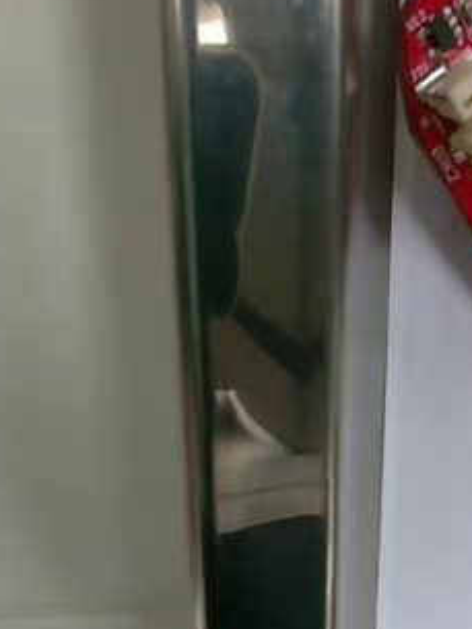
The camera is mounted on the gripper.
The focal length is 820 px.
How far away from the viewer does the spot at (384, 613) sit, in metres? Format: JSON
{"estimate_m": 0.113}
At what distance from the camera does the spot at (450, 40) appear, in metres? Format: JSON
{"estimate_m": 0.095}
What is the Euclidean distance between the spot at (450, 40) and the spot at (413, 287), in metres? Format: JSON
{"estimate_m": 0.028}
